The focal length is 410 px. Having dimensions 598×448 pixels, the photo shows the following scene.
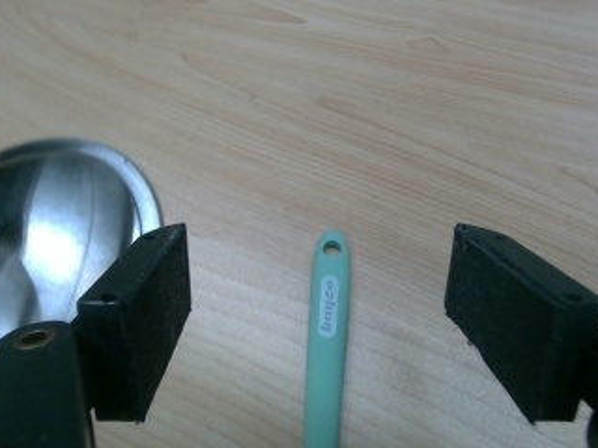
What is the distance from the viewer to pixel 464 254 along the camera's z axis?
0.095 meters

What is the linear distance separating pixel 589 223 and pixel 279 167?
5.29 inches

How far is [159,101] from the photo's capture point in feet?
0.737

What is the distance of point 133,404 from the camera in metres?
0.069

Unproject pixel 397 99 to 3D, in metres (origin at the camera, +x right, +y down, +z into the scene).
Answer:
(0.050, -0.063, 0.209)

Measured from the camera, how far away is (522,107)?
0.199m

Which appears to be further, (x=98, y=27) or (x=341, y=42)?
(x=98, y=27)

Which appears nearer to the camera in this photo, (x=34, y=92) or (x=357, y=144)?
(x=357, y=144)

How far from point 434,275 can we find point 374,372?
0.046 metres

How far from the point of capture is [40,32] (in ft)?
0.871

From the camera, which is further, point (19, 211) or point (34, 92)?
point (34, 92)

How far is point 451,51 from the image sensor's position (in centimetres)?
22.0

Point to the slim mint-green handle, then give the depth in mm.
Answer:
[327,336], 152 mm

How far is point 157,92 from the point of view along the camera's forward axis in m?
0.228

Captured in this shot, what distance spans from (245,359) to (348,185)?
0.088 meters

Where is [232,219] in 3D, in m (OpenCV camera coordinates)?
(-0.031, -0.002, 0.186)

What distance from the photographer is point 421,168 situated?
0.189 metres

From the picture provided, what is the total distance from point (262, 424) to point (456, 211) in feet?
0.384
